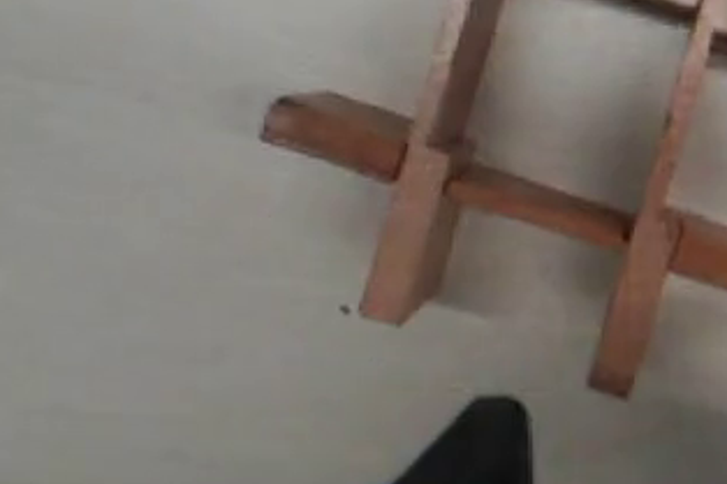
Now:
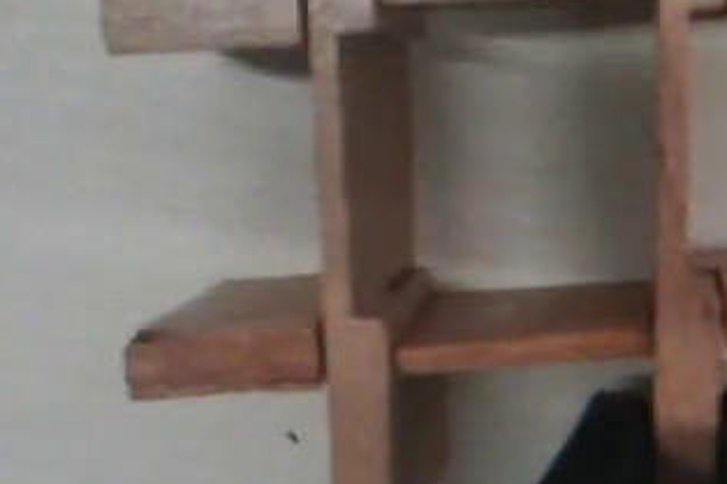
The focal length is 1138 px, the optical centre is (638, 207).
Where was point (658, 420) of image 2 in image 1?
[618, 294]
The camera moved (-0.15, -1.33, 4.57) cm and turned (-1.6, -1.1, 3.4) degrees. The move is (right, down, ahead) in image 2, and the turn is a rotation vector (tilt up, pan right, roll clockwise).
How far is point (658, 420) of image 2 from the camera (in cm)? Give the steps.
Same point in image 1: (618, 294)
Lens distortion: small
With the camera's turn undone = (618, 294) rotated by (1.6, 1.1, -3.4) degrees = (644, 262)
Parallax in y = 262 - 420 = -158 px
Pixels from centre = 262 - 207 = 55 px
Depth = (focal length * move down - pixels from centre * move ahead) / parallax = (1138 * (-1.33) - 55 * 4.57) / (-158) = (-1513.54 - 251.35) / (-158) = -1764.89 / (-158) = 11.2 cm
